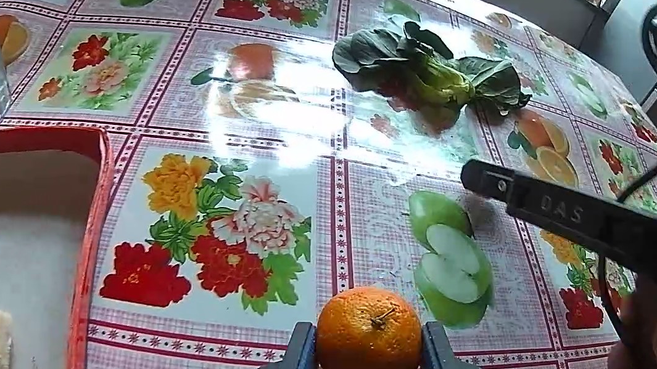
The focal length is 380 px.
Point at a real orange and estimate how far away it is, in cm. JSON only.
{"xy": [367, 326], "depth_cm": 10.8}
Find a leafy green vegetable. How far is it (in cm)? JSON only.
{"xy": [418, 62], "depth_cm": 27.9}
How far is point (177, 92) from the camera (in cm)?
21.4
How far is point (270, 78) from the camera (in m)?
0.246
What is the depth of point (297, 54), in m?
0.267
